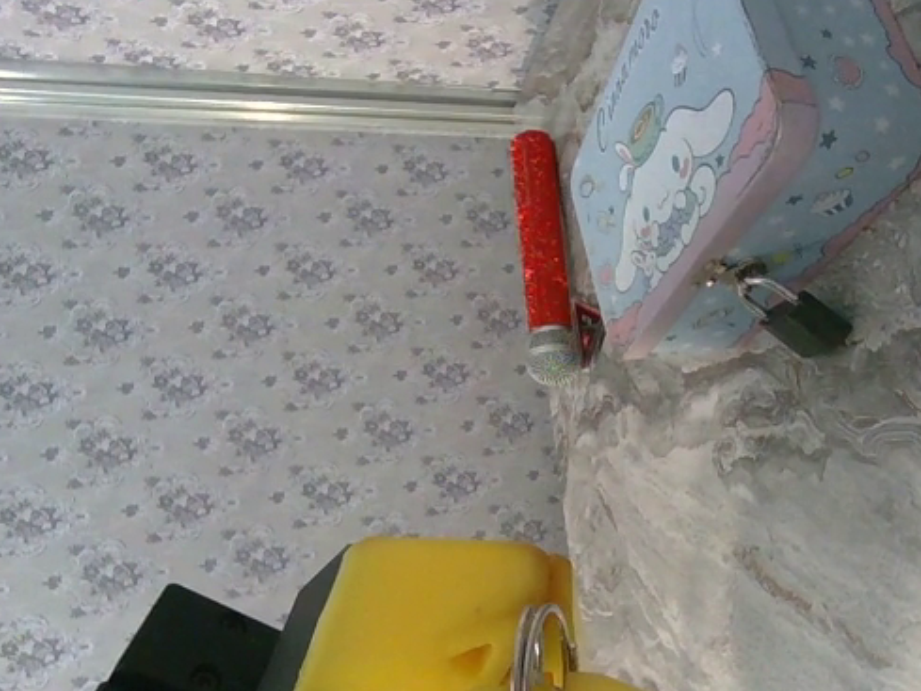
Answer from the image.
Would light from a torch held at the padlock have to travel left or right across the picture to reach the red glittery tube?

left

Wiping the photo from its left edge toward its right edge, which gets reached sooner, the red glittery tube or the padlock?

the red glittery tube

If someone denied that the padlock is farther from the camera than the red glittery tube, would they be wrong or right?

right

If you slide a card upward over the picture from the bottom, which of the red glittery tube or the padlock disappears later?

the red glittery tube

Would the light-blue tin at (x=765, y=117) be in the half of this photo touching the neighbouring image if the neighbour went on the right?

yes

